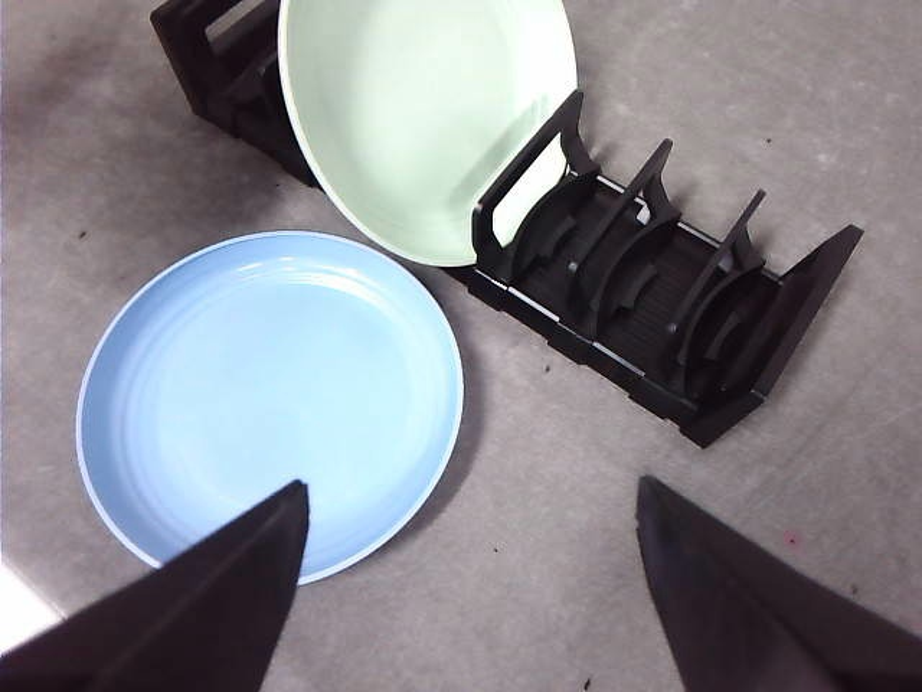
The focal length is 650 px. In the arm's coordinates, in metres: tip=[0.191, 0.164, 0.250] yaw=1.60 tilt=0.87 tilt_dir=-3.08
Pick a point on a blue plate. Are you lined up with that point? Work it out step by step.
Blue plate: pixel (265, 388)
Going straight down, the gripper lands at: (482, 621)
Error right in the picture ≈ -0.121 m
Error up in the picture ≈ 0.117 m
Picture right, in the arm's axes = (cos(yaw), sin(yaw)) = (cos(1.60), sin(1.60)) = (-0.029, 1.000)
Picture up, in the arm's axes = (-sin(yaw), cos(yaw)) = (-1.000, -0.029)
Move = error right × picture right + error up × picture up = -0.121 × (-0.029, 1.000) + 0.117 × (-1.000, -0.029) = (-0.113, -0.124) m
Goal = tip + move = (0.191, 0.164) + (-0.113, -0.124) = (0.078, 0.040) m
Distance to move = √((-0.113)² + (-0.124)²) = 0.168 m
Lined up (within 0.02 m)? 0.168 ≥ 0.02, so no
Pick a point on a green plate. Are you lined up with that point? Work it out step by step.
Green plate: pixel (417, 116)
Going straight down, the gripper lands at: (482, 621)
Error right in the picture ≈ -0.038 m
Error up in the picture ≈ 0.255 m
Picture right, in the arm's axes = (cos(yaw), sin(yaw)) = (cos(1.60), sin(1.60)) = (-0.029, 1.000)
Picture up, in the arm's axes = (-sin(yaw), cos(yaw)) = (-1.000, -0.029)
Move = error right × picture right + error up × picture up = -0.038 × (-0.029, 1.000) + 0.255 × (-1.000, -0.029) = (-0.254, -0.045) m
Goal = tip + move = (0.191, 0.164) + (-0.254, -0.045) = (-0.063, 0.119) m
Distance to move = √((-0.254)² + (-0.045)²) = 0.258 m
Lined up (within 0.02 m)? 0.258 ≥ 0.02, so no
